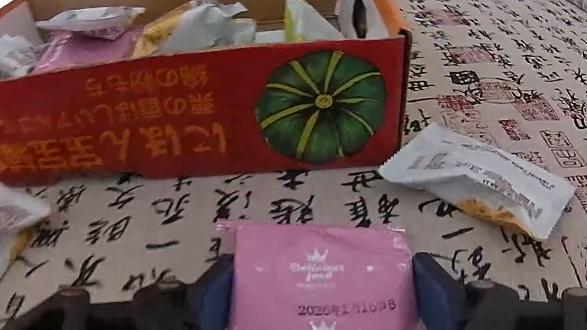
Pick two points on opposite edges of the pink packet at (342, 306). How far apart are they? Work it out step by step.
Physical size ≈ 5.0 cm
Opposite edges: (231, 308), (415, 305)
Size in the image = √((415 − 231)² + (308 − 305)²) = 184 px
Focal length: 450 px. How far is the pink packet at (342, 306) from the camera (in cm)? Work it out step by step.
Depth = focal length × physical size ÷ size in the image = 450 × 5.0 ÷ 184 = 12.2 cm
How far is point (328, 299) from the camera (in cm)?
11.5
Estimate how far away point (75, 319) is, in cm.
7.1
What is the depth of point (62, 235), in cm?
19.0
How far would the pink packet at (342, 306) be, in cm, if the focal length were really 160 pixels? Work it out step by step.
Depth = focal length × physical size ÷ size in the image = 160 × 5.0 ÷ 184 = 4.3 cm
